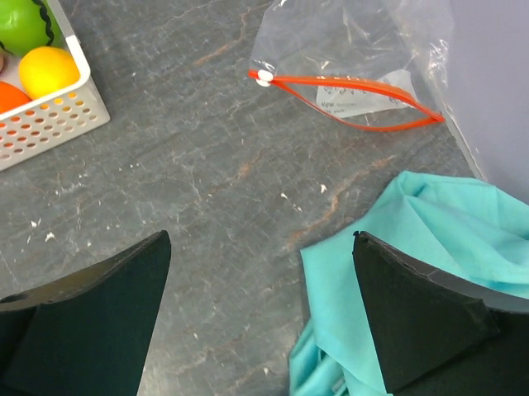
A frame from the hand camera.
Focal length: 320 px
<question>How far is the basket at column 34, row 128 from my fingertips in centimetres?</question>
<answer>32.6 centimetres</answer>
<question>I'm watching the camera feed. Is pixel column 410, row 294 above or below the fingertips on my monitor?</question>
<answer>below</answer>
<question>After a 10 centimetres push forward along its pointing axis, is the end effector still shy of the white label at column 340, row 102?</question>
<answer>yes</answer>
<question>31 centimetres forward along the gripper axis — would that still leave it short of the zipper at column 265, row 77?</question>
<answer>no</answer>
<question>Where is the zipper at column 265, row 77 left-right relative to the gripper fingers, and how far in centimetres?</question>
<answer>right by 0.4 centimetres</answer>
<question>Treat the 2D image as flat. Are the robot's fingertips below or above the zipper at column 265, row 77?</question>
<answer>below</answer>
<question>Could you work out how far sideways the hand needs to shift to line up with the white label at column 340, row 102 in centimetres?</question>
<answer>right by 10.2 centimetres</answer>
